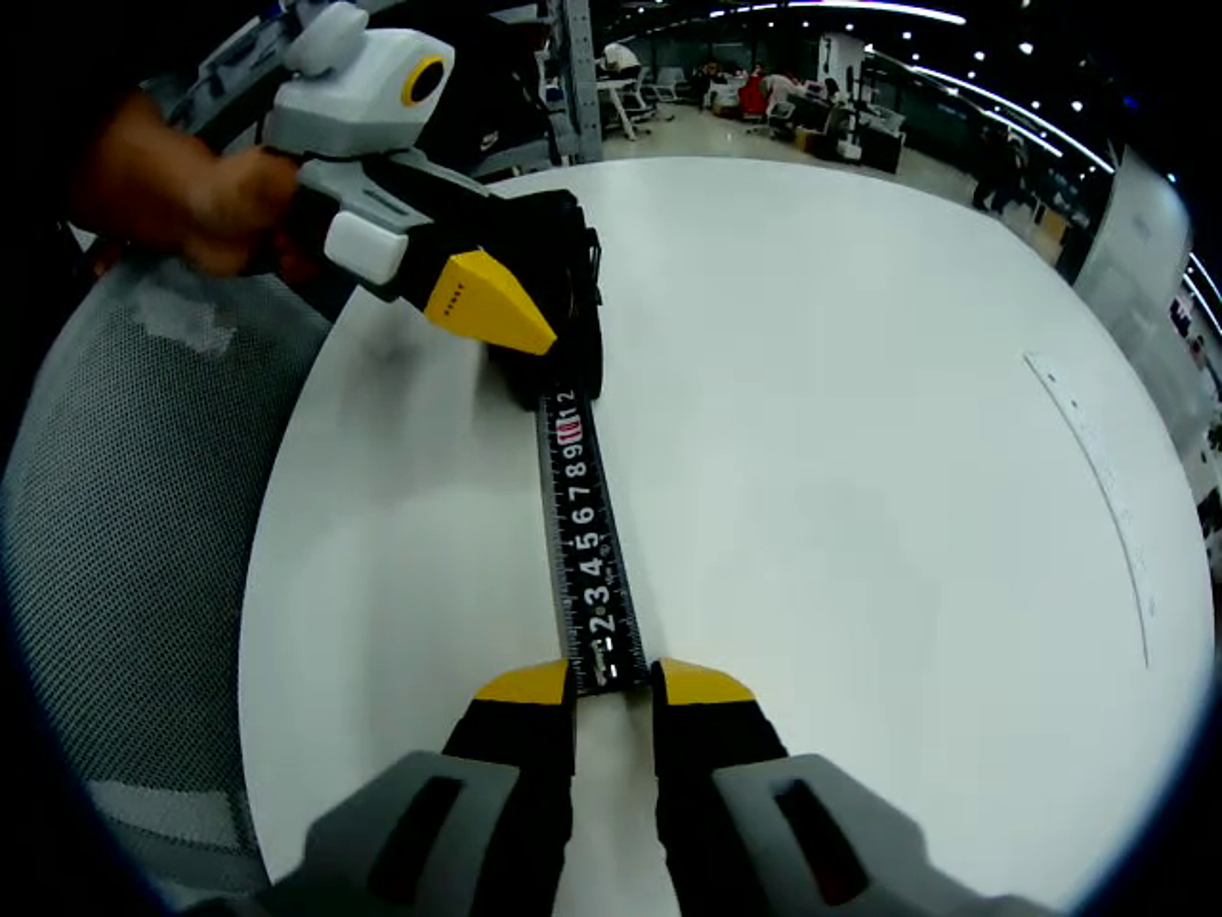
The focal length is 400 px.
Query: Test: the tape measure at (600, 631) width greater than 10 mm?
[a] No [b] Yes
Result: b
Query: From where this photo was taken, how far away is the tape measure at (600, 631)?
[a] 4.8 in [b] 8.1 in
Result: a
